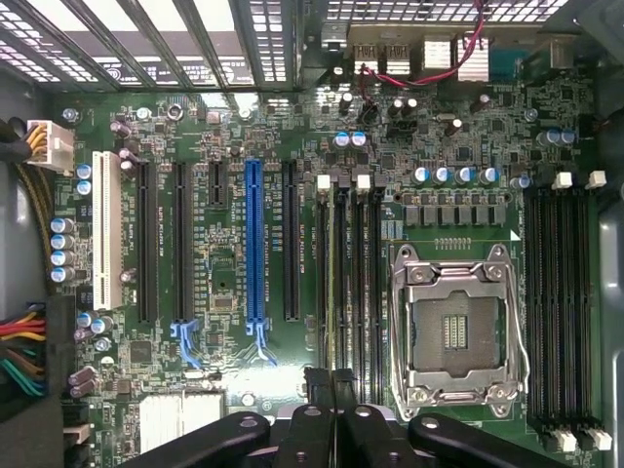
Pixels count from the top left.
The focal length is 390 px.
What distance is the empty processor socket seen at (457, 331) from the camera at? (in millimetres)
225 millimetres

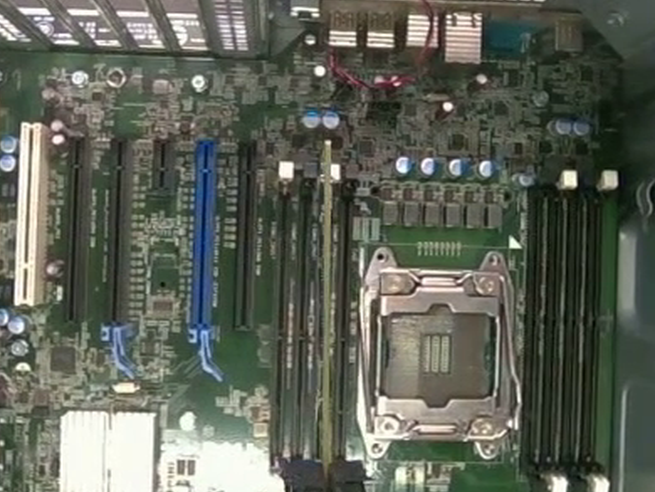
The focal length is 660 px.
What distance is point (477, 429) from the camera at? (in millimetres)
331 millimetres

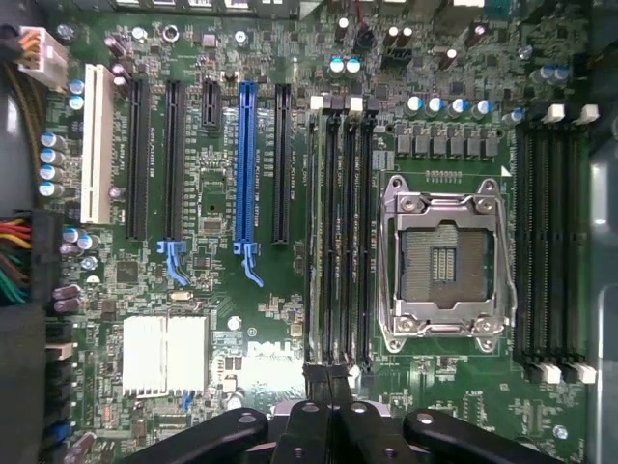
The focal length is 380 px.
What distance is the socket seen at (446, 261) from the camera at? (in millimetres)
223 millimetres

